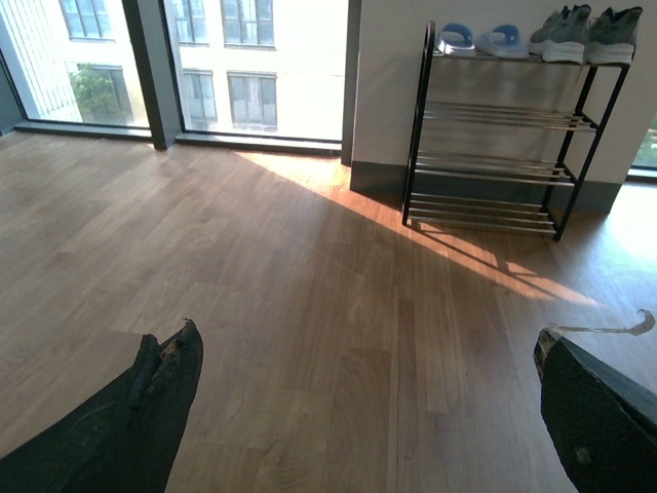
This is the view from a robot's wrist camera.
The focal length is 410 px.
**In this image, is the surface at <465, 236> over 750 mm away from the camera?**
yes

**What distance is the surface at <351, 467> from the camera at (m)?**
~0.640 m

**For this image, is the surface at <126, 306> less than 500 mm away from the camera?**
no

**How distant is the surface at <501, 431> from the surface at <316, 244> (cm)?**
~66.7 cm

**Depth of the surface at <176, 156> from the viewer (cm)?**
~176.7 cm

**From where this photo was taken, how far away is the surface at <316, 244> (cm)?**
~117.4 cm

